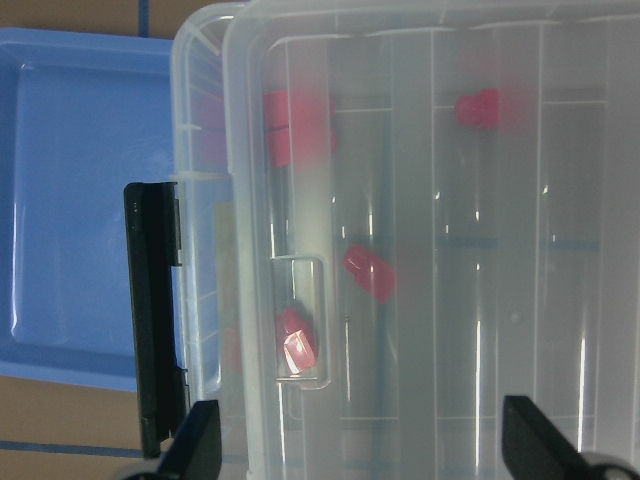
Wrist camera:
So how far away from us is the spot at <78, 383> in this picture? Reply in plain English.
Roughly 45.0 cm.
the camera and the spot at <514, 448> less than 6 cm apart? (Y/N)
N
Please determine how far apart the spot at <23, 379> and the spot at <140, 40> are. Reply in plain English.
Close to 35.4 cm.
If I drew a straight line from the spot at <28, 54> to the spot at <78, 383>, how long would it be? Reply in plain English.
Around 31.2 cm.
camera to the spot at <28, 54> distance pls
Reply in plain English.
It's about 41.9 cm away.
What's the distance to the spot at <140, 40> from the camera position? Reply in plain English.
I'd estimate 41.2 cm.
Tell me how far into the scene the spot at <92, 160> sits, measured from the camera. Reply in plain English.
Estimated at 44.2 cm.
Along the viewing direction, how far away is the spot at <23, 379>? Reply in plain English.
It's roughly 46.7 cm from the lens.
